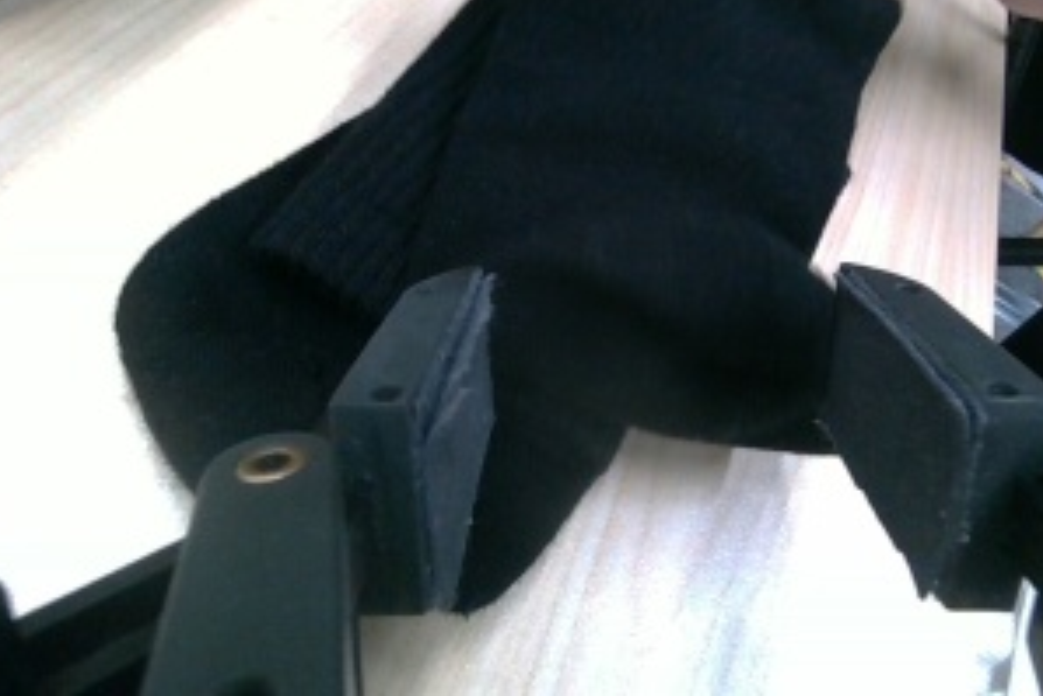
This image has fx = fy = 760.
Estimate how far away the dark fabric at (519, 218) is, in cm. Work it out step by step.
Actual size ≈ 9.4 cm
Endpoints: (396, 87), (729, 442)
Size in pixels = √((729 − 396)² + (442 − 87)²) = 487 px
Depth = focal length × actual size / size in pixels = 760 × 9.4 / 487 = 14.7 cm
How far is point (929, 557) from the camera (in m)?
0.078
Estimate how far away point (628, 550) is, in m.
0.136
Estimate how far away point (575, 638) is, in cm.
12.4
